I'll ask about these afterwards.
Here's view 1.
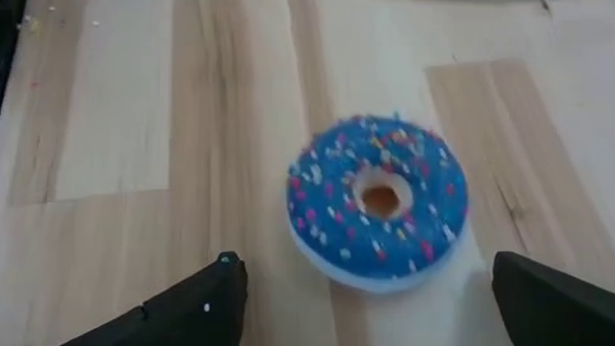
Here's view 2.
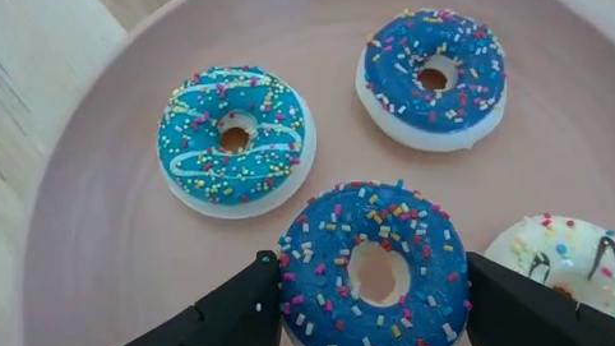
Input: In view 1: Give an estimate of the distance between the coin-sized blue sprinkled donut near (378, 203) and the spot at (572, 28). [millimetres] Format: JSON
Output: {"value_mm": 110}
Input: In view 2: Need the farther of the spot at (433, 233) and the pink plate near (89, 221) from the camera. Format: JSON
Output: {"value": "pink plate near (89, 221)"}
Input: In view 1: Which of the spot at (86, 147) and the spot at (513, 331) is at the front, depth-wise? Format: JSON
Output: {"value": "spot at (513, 331)"}
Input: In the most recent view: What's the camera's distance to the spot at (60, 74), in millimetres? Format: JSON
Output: {"value_mm": 156}
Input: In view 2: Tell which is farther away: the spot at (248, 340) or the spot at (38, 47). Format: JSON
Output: {"value": "spot at (38, 47)"}
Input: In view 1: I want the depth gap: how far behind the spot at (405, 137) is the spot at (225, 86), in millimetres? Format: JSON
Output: {"value_mm": 33}
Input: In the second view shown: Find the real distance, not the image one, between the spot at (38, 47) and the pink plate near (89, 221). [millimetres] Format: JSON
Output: {"value_mm": 84}
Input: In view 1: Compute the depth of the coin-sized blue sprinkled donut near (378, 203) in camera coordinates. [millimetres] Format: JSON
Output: {"value_mm": 101}
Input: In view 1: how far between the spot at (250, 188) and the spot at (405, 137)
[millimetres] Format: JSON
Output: {"value_mm": 45}
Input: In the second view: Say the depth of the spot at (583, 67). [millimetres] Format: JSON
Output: {"value_mm": 126}
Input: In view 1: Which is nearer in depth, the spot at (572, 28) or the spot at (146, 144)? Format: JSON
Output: {"value": "spot at (146, 144)"}
